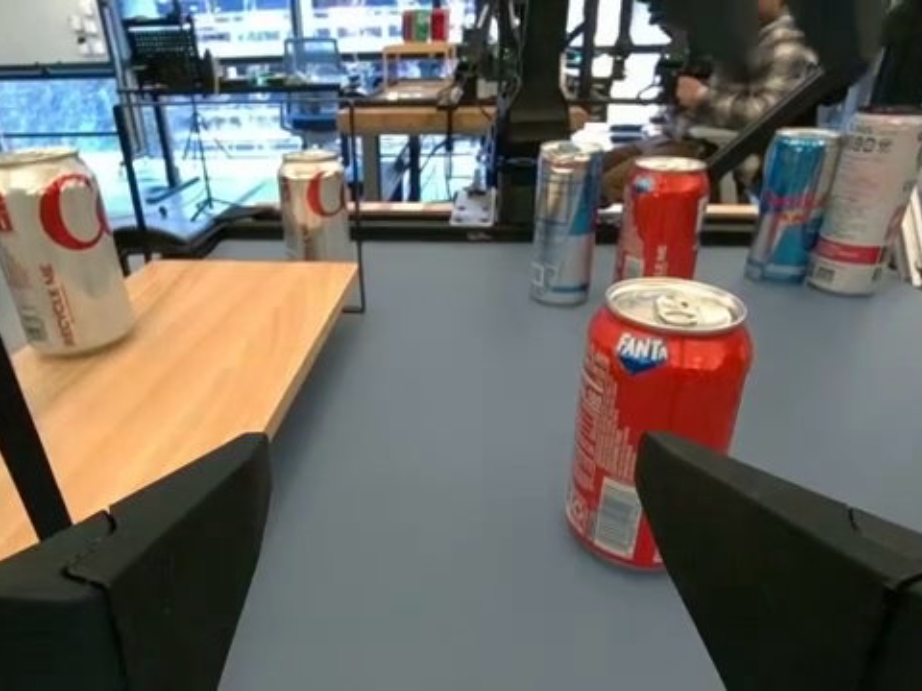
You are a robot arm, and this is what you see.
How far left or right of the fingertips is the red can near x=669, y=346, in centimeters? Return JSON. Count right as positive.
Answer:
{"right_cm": 9.1}
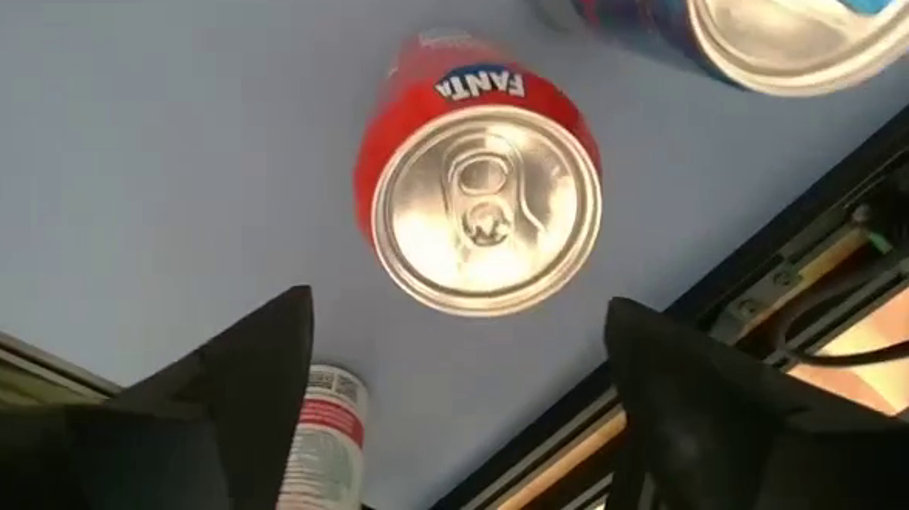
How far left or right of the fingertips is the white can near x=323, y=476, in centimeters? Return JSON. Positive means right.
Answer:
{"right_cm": -5.7}
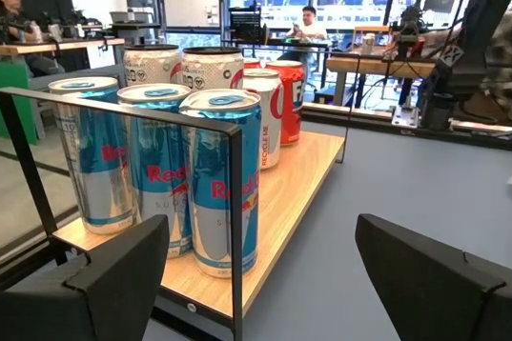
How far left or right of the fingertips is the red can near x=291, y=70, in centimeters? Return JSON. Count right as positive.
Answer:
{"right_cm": 6.8}
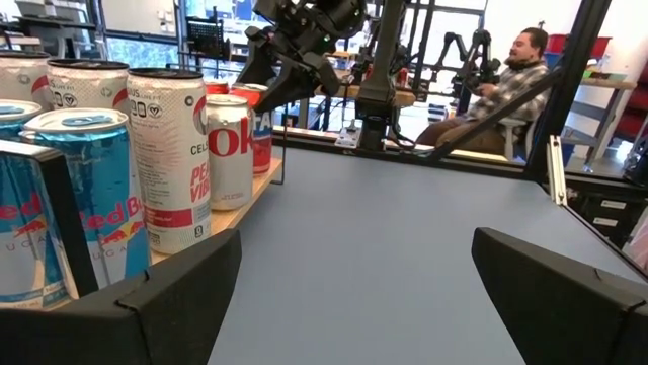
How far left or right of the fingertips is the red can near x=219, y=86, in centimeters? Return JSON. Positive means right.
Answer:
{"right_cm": -15.2}
